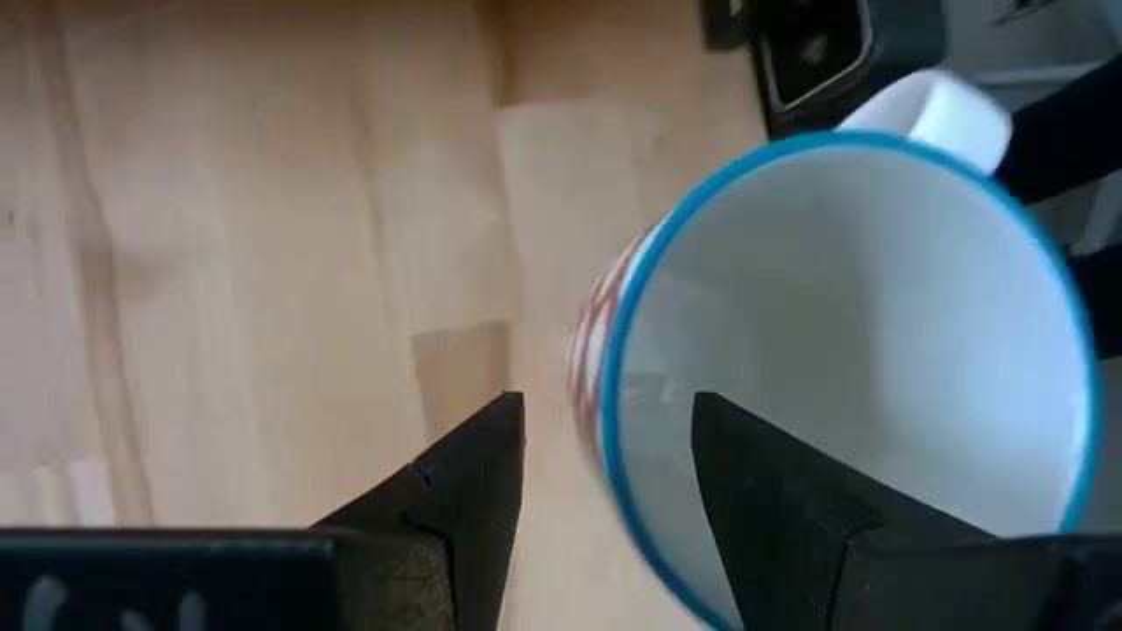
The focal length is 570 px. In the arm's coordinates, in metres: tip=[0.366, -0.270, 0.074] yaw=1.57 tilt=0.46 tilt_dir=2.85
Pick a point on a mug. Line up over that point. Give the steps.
Mug: pixel (940, 375)
Where the gripper would land: (563, 400)
Error right in the picture ≈ 0.062 m
Error up in the picture ≈ 0.008 m
Picture right, in the arm's axes = (cos(yaw), sin(yaw)) = (cos(1.57), sin(1.57)) = (0.001, 1.000)
Picture up, in the arm's axes = (-sin(yaw), cos(yaw)) = (-1.000, 0.001)
Move = error right · picture right + error up · picture up = 0.062 · (0.001, 1.000) + 0.008 · (-1.000, 0.001) = (-0.008, 0.062) m
Target = tip + move = (0.366, -0.270) + (-0.008, 0.062) = (0.358, -0.208) m
Distance to move = √((-0.008)² + 0.062²) = 0.063 m
Lined up to begin with (within 0.02 m)? 0.063 ≥ 0.02, so no
